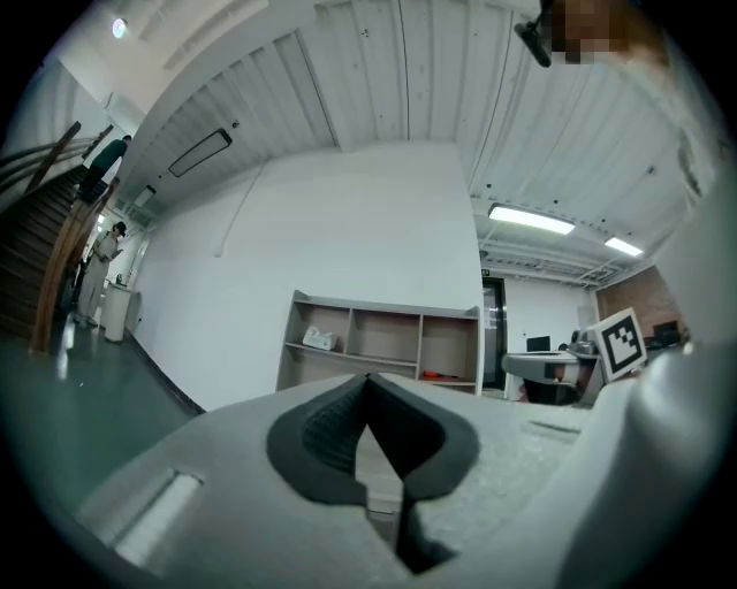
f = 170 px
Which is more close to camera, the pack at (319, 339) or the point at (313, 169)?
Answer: The pack at (319, 339)
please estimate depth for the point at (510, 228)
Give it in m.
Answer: 2.106 meters
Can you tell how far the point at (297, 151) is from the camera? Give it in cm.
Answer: 149.0 centimeters
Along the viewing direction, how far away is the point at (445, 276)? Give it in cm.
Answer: 90.0 centimeters
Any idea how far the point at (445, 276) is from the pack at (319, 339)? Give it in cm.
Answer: 72.1 centimeters
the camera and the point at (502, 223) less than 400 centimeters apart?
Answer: Yes
